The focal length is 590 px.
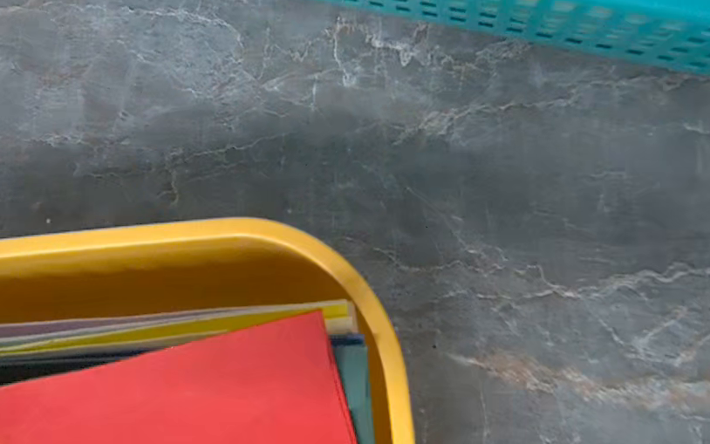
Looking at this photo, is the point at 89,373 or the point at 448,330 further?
the point at 448,330

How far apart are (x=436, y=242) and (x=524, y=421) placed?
0.069 metres

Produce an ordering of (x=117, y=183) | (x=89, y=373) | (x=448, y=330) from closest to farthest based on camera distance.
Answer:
(x=89, y=373)
(x=448, y=330)
(x=117, y=183)

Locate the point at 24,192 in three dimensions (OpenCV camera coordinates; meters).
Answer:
(-0.147, -0.013, 0.256)

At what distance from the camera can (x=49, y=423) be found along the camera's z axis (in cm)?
13.6

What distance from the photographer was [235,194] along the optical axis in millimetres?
244

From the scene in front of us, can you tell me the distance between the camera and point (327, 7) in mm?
250

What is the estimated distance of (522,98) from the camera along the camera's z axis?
9.23 inches

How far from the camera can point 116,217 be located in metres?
0.249

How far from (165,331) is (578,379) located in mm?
153

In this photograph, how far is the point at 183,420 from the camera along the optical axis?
13.3 cm

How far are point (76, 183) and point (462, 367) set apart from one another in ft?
0.585

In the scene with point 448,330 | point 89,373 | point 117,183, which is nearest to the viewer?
point 89,373

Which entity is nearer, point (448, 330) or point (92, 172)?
point (448, 330)

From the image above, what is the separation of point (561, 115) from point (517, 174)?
28mm

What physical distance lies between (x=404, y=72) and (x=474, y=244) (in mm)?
72

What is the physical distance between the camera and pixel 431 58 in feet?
0.791

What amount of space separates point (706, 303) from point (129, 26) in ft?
0.849

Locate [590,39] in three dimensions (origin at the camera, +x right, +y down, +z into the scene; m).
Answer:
(0.084, -0.061, 0.207)

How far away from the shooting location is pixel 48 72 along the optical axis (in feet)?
0.861

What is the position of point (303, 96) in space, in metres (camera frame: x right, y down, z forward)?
(-0.022, -0.050, 0.246)

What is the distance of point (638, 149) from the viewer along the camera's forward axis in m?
0.226
